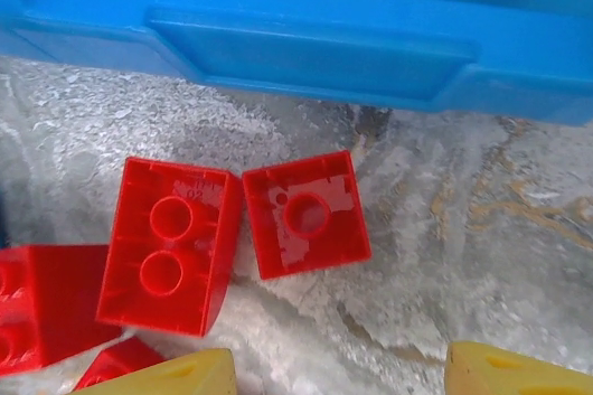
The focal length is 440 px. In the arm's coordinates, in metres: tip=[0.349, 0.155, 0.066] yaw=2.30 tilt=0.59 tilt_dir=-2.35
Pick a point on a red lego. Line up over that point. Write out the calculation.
Red lego: pixel (170, 260)
Spot straight below the gripper: (345, 329)
Error right in the picture ≈ -0.052 m
Error up in the picture ≈ 0.023 m
Picture right, in the arm's axes = (cos(yaw), sin(yaw)) = (cos(2.30), sin(2.30)) = (-0.666, 0.746)
Picture up, in the arm's axes = (-sin(yaw), cos(yaw)) = (-0.746, -0.666)
Move = error right · picture right + error up · picture up = -0.052 · (-0.666, 0.746) + 0.023 · (-0.746, -0.666) = (0.017, -0.054) m
Target = tip + move = (0.349, 0.155) + (0.017, -0.054) = (0.366, 0.101) m
Length of the move = √(0.017² + (-0.054)²) = 0.057 m
Lined up before moving (within 0.02 m)? 0.057 ≥ 0.02, so no
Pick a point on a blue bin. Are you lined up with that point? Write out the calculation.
Blue bin: pixel (536, 25)
Spot straight below the gripper: (345, 329)
Error right in the picture ≈ 0.043 m
Error up in the picture ≈ 0.070 m
Picture right, in the arm's axes = (cos(yaw), sin(yaw)) = (cos(2.30), sin(2.30)) = (-0.666, 0.746)
Picture up, in the arm's axes = (-sin(yaw), cos(yaw)) = (-0.746, -0.666)
Move = error right · picture right + error up · picture up = 0.043 · (-0.666, 0.746) + 0.070 · (-0.746, -0.666) = (-0.081, -0.015) m
Target = tip + move = (0.349, 0.155) + (-0.081, -0.015) = (0.268, 0.140) m
Length of the move = √((-0.081)² + (-0.015)²) = 0.082 m
Lined up (within 0.02 m)? 0.082 ≥ 0.02, so no
